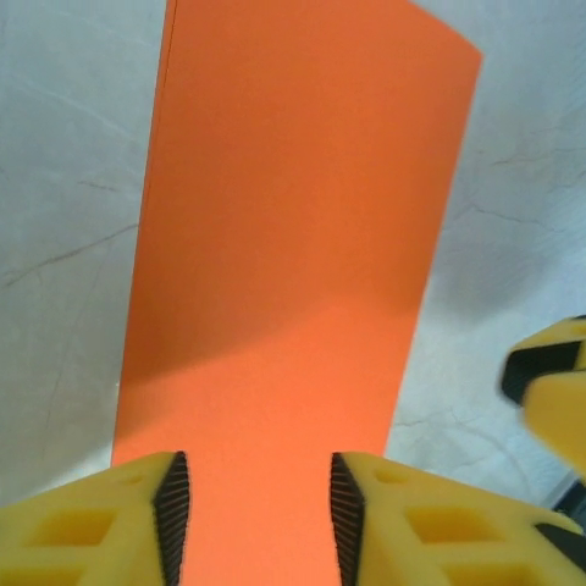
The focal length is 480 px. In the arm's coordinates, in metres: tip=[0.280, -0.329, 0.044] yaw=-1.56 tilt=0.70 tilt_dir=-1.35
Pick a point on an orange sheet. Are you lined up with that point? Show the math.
Orange sheet: pixel (308, 119)
Going straight down, the gripper lands at: (186, 419)
Error right in the image ~ 0.035 m
Error up in the image ~ 0.067 m
Image right, in the arm's axes = (cos(yaw), sin(yaw)) = (cos(-1.56), sin(-1.56)) = (0.011, -1.000)
Image up, in the arm's axes = (-sin(yaw), cos(yaw)) = (1.000, 0.011)
Move = error right * image right + error up * image up = 0.035 * (0.011, -1.000) + 0.067 * (1.000, 0.011) = (0.067, -0.034) m
Goal = tip + move = (0.280, -0.329) + (0.067, -0.034) = (0.347, -0.363) m
Distance to move = sqrt(0.067**2 + (-0.034)**2) = 0.075 m
Lined up (within 0.02 m)? 0.075 >= 0.02, so no
